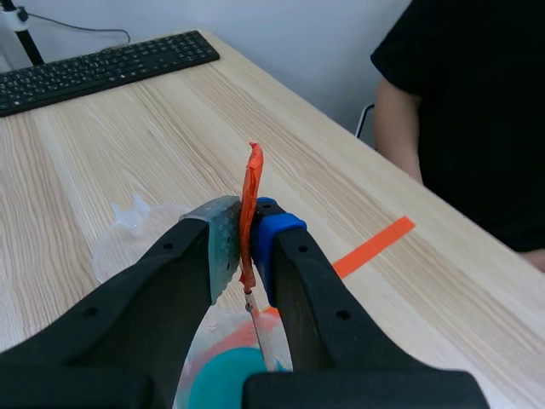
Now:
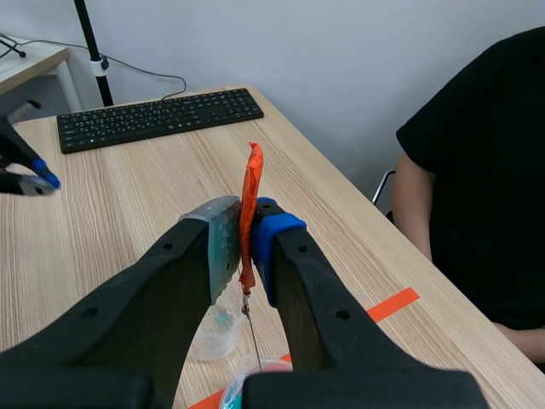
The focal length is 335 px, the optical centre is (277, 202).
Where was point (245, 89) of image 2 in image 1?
[196, 32]
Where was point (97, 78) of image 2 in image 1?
[17, 33]
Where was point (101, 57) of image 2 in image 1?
[17, 7]
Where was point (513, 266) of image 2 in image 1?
[515, 182]
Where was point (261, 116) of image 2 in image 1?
[217, 57]
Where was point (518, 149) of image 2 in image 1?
[512, 42]
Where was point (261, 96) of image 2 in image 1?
[215, 37]
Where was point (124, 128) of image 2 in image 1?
[56, 85]
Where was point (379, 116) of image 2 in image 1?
[350, 47]
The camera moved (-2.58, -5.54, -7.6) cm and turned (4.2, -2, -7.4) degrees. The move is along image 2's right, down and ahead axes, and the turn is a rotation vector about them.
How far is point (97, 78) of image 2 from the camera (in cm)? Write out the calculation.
Same point in image 1: (17, 33)
Lens distortion: small
With the camera's turn undone = (17, 33) rotated by (-4.2, 2, 7.4) degrees = (65, 37)
Shift in y = 37 − 78 = -41 px
Pixels from centre = 37 − 202 = -165 px
Depth = (focal length × move down − pixels from centre × move ahead) / shift = (335 × (-5.54) − (-165) × (-7.6)) / (-41) = (-1855.9 − 1254) / (-41) = -3109.9 / (-41) = 75.9 cm
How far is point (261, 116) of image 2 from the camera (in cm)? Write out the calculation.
Same point in image 1: (217, 57)
Lens distortion: small
With the camera's turn undone = (217, 57) rotated by (-4.2, 2, 7.4) degrees = (247, 80)
Shift in y = 80 − 116 = -36 px
Pixels from centre = 80 − 202 = -122 px
Depth = (focal length × move down − pixels from centre × move ahead) / shift = (335 × (-5.54) − (-122) × (-7.6)) / (-36) = (-1855.9 − 927.2) / (-36) = -2783.1 / (-36) = 77.3 cm
